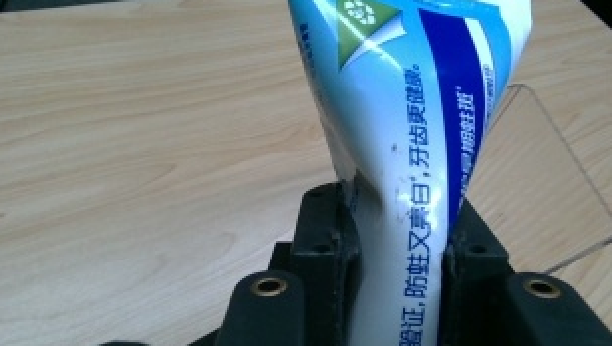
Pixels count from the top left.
Estimate the camera's range to the blue-and-white plastic toothpaste tube at (414, 144). Measure in mm.
=> 76 mm.
Tell me how far into the scene pixel (148, 199) sits, measured from the camera. Measure in mm.
=> 278 mm.
Taking pixel (332, 253) as the closer one, how much farther is pixel (231, 96)? Measure in mm.
=> 262 mm.
